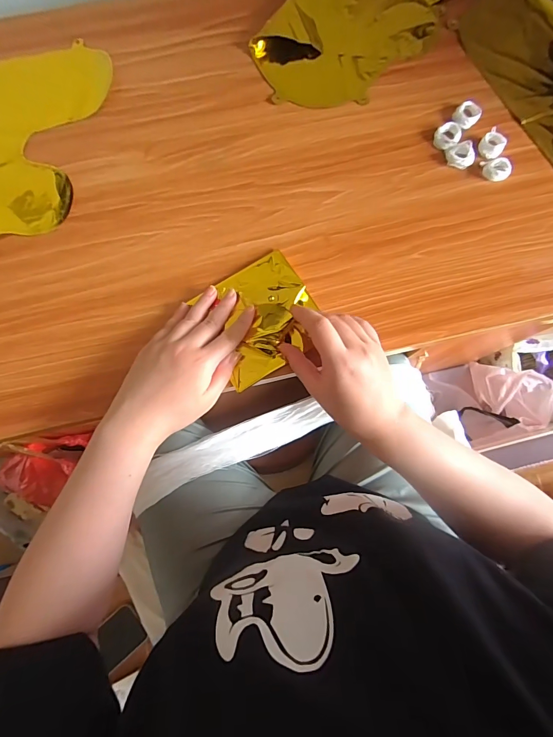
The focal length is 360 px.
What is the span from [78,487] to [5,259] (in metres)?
0.273

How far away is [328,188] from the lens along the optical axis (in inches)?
16.62

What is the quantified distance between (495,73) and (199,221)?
0.418m

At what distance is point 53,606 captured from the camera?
0.996ft

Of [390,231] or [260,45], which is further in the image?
[260,45]

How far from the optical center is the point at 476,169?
16.81 inches

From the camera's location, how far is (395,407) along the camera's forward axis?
13.74 inches

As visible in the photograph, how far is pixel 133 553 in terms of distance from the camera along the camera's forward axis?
60.4 centimetres

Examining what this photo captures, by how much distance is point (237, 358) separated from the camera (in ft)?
1.232

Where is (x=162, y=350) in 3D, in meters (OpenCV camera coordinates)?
(-0.111, -0.018, 0.349)

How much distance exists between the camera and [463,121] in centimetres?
43.1

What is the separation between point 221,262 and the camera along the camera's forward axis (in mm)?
402

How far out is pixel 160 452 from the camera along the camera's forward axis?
21.77 inches

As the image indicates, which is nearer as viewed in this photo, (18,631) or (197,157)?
(18,631)

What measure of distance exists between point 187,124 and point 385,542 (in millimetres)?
508

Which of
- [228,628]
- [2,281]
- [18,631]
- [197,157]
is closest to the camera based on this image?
[228,628]

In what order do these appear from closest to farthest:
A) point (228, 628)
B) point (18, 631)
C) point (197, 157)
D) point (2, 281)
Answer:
point (228, 628)
point (18, 631)
point (2, 281)
point (197, 157)

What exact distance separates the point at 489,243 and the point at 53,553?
54.1 centimetres

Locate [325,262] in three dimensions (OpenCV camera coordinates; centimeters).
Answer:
(5.5, -11.9, 40.5)

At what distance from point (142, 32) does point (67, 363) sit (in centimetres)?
44.1

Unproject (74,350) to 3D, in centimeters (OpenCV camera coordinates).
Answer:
(-21.6, -1.9, 38.4)

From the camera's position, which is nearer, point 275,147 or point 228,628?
point 228,628

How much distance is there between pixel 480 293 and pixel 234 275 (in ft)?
0.890
